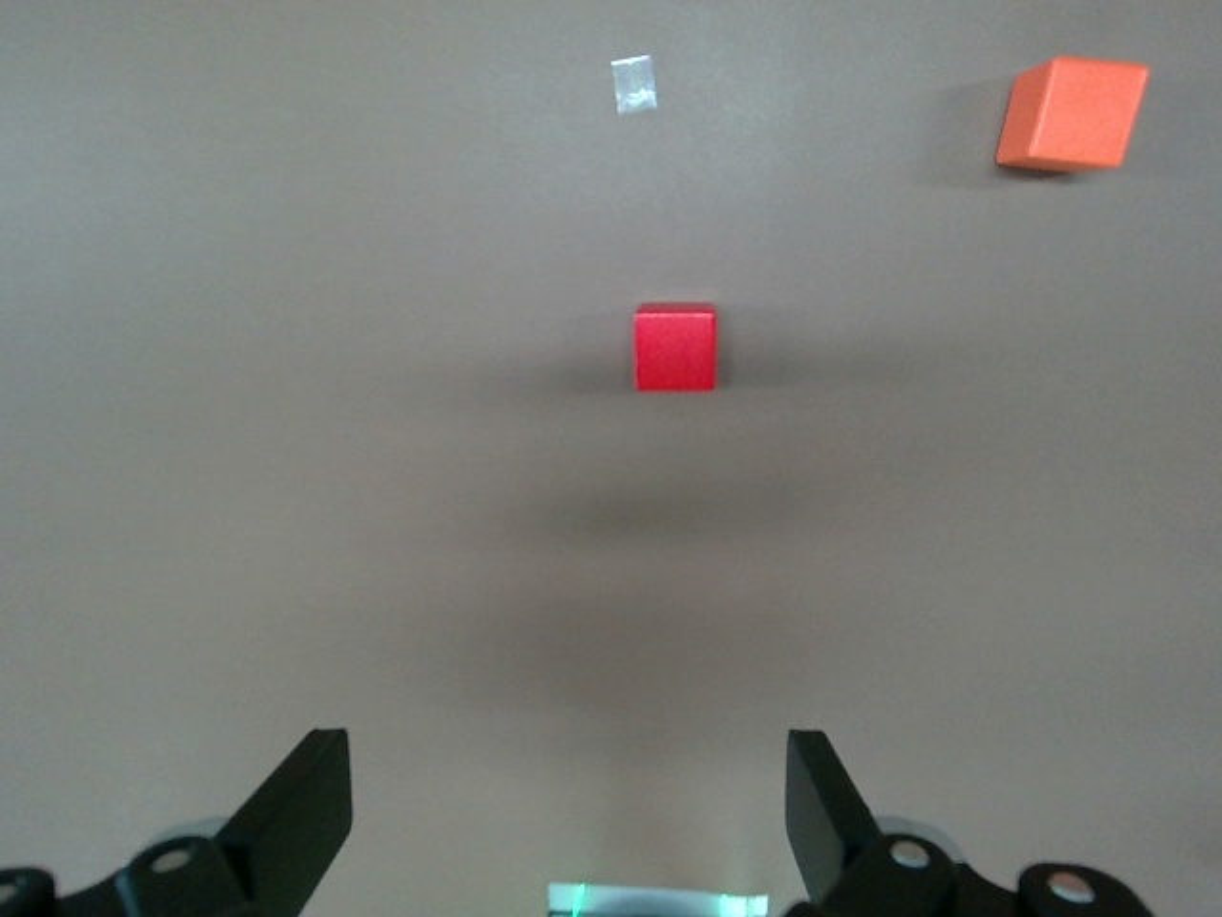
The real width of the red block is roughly 2.1 in.
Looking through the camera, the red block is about 17.8 in away.
